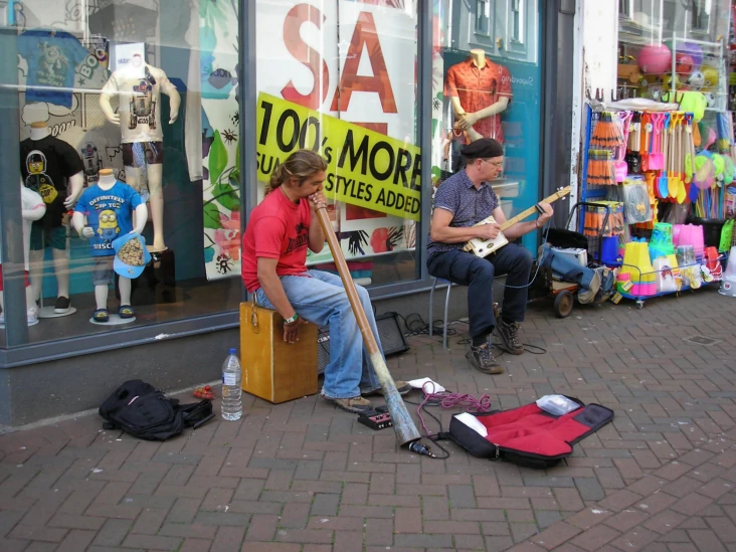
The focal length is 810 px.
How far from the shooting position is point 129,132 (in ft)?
16.5

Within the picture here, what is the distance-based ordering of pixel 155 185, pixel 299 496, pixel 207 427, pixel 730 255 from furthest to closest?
pixel 730 255, pixel 155 185, pixel 207 427, pixel 299 496

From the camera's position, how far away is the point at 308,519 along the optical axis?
3.41 m

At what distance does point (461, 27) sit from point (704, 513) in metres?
4.62

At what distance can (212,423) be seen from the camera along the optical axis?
4.46 metres

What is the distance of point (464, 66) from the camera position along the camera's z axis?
6.90 meters

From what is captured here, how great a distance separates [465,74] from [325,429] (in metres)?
3.73

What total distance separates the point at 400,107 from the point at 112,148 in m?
2.41

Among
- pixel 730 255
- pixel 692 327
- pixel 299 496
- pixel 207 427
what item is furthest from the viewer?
pixel 730 255

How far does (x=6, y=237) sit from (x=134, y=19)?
1616mm

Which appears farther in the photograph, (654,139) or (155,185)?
(654,139)

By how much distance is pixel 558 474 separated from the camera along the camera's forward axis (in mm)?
3865

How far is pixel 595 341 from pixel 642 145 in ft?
8.20

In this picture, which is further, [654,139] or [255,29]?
[654,139]

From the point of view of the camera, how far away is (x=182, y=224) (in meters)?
5.36

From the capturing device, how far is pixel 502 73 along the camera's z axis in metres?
7.24

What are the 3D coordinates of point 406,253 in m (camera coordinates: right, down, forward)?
(0.31, -0.18, 6.57)

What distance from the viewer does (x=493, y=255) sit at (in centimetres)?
584

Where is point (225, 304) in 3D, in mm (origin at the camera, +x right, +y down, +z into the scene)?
(-944, 187, 5389)

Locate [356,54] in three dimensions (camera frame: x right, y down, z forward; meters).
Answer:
(-0.09, -1.68, 6.18)

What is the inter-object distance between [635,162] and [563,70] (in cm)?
118

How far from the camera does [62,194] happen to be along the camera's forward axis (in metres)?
4.76
